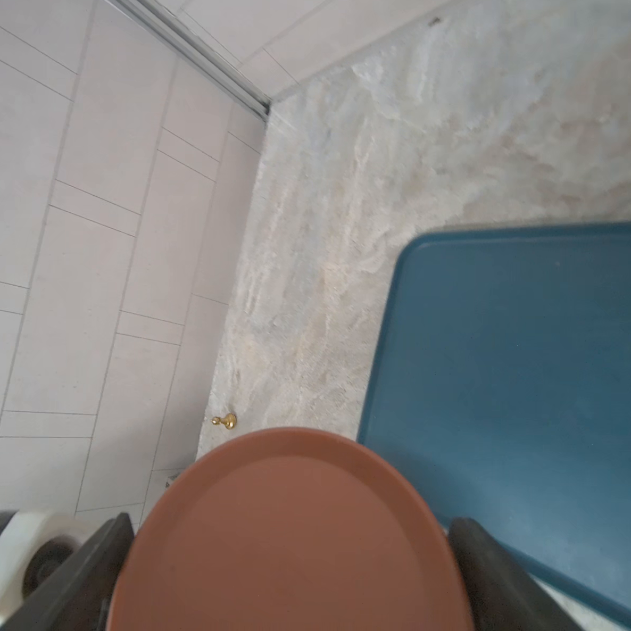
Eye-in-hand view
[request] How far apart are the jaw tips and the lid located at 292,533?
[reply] 1.1 cm
